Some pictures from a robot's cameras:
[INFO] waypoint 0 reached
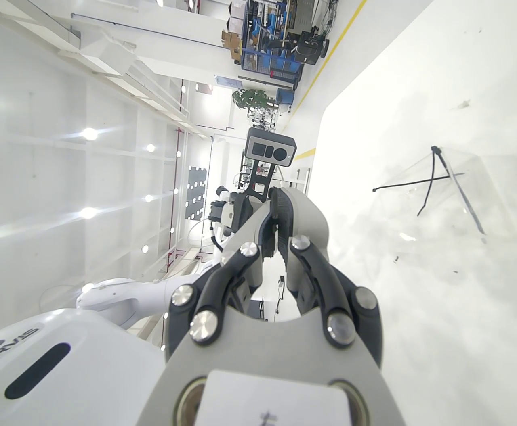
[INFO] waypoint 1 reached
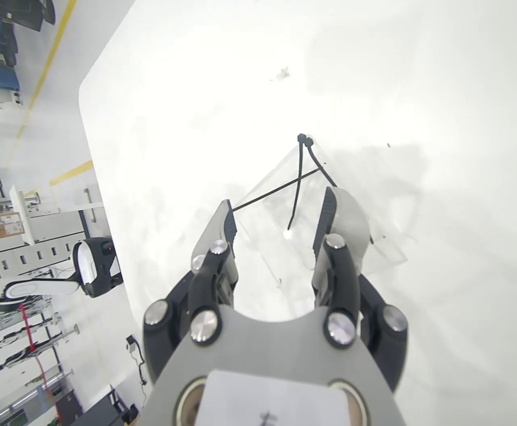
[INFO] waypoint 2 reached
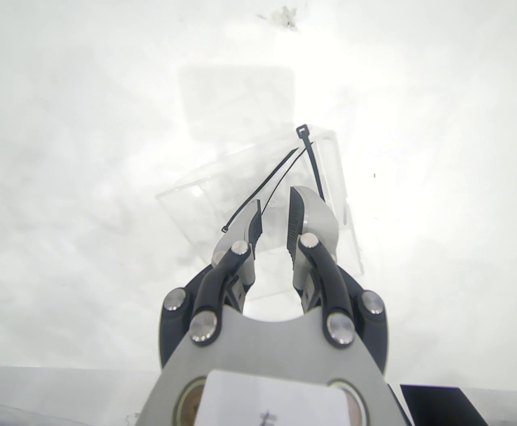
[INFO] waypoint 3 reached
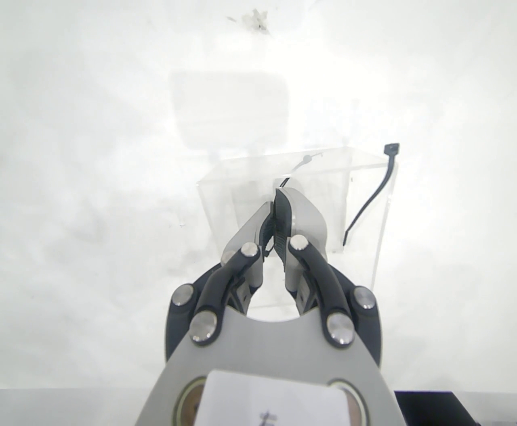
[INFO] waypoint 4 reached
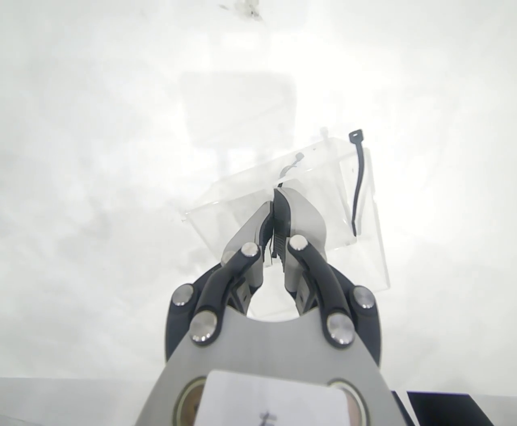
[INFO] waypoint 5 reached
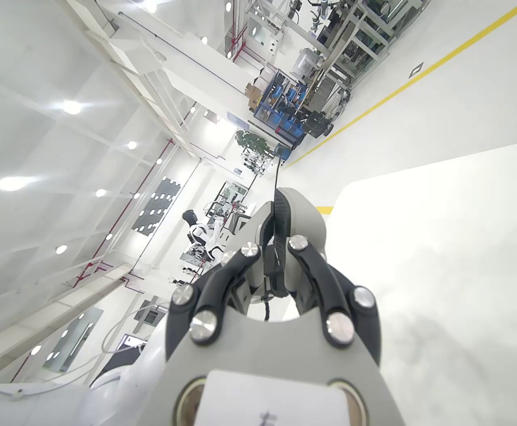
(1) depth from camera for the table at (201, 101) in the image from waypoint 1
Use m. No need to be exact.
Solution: The distance between the camera and the table at (201, 101) in the image from waypoint 1 comes out to 0.2 metres.
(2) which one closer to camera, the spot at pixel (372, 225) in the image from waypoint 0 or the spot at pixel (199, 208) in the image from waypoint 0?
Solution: Depth-wise, of the spot at pixel (372, 225) in the image from waypoint 0 and the spot at pixel (199, 208) in the image from waypoint 0, the nearer is the spot at pixel (372, 225) in the image from waypoint 0.
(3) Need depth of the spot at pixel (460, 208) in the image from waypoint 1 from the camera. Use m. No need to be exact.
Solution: Seen from the camera, the spot at pixel (460, 208) in the image from waypoint 1 lies at a depth of 0.1 metres.
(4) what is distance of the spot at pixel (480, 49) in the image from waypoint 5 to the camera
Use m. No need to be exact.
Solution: The distance between the camera and the spot at pixel (480, 49) in the image from waypoint 5 comes out to 1.3 metres.
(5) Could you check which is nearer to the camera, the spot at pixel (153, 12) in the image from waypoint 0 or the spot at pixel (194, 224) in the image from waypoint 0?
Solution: Between the spot at pixel (153, 12) in the image from waypoint 0 and the spot at pixel (194, 224) in the image from waypoint 0, the lens is nearest to the spot at pixel (153, 12) in the image from waypoint 0.
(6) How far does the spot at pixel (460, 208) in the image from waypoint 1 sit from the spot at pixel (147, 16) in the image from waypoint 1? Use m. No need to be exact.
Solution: Measured point to point, the spot at pixel (147, 16) in the image from waypoint 1 and the spot at pixel (460, 208) in the image from waypoint 1 are 0.4 metres apart.
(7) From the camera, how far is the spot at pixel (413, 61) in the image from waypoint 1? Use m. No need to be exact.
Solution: Looking through the camera, the spot at pixel (413, 61) in the image from waypoint 1 is about 0.1 metres away.
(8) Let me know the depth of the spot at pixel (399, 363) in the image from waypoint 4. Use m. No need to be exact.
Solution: The camera is separated from the spot at pixel (399, 363) in the image from waypoint 4 by 0.2 metres.
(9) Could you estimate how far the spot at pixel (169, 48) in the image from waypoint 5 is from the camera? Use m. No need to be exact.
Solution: The camera sees the spot at pixel (169, 48) in the image from waypoint 5 at a depth of 4.0 metres.
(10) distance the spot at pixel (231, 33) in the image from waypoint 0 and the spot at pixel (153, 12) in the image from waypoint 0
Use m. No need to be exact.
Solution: Straight-line distance, the spot at pixel (231, 33) in the image from waypoint 0 to the spot at pixel (153, 12) in the image from waypoint 0: 1.6 metres.
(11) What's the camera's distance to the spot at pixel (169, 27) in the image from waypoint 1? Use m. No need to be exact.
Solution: The photo places the spot at pixel (169, 27) in the image from waypoint 1 at a depth of 0.2 metres.
